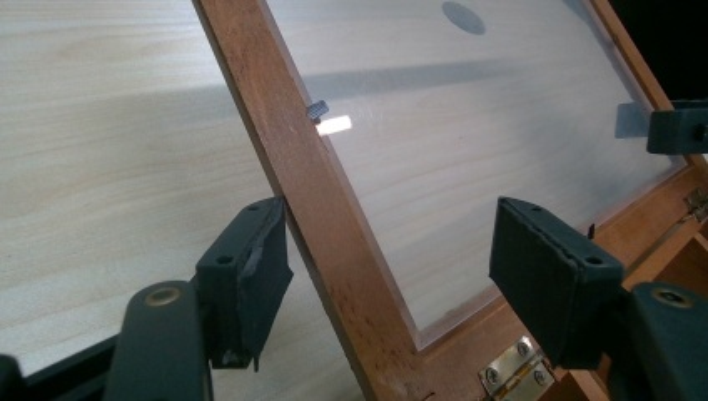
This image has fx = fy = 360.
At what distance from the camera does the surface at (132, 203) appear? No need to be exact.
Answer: Roughly 15 centimetres.
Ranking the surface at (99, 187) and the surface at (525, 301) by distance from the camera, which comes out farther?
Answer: The surface at (99, 187), it's more distant.
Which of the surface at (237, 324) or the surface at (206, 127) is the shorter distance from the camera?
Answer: The surface at (237, 324) is closest.
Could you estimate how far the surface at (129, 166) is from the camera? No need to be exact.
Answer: The surface at (129, 166) sits about 15 centimetres away.
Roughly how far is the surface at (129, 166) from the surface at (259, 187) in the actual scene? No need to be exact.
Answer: Just about 6 centimetres.
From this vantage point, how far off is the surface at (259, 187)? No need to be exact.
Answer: Around 17 centimetres.
